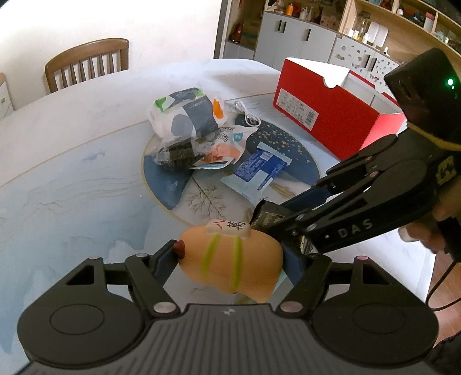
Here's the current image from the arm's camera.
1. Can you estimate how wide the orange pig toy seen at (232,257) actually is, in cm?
about 4.4 cm
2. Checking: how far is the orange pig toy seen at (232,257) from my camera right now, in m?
about 0.120 m
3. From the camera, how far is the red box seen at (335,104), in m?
about 0.300 m
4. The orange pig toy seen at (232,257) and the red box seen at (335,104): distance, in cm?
about 30.7 cm
